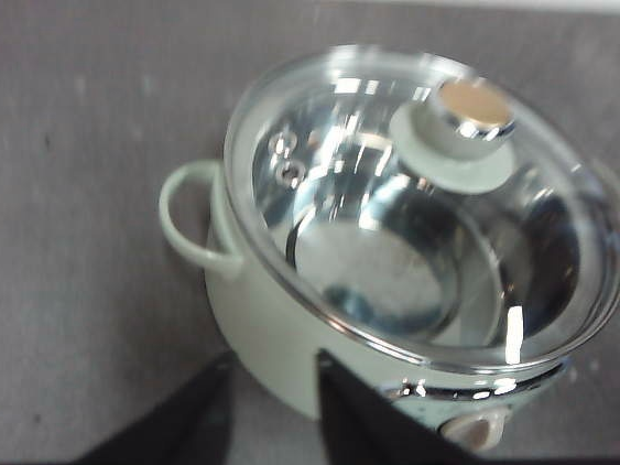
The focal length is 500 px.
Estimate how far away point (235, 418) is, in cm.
33.9
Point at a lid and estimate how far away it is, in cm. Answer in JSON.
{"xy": [417, 208], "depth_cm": 39.6}
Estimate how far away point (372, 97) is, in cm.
35.5
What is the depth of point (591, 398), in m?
0.39
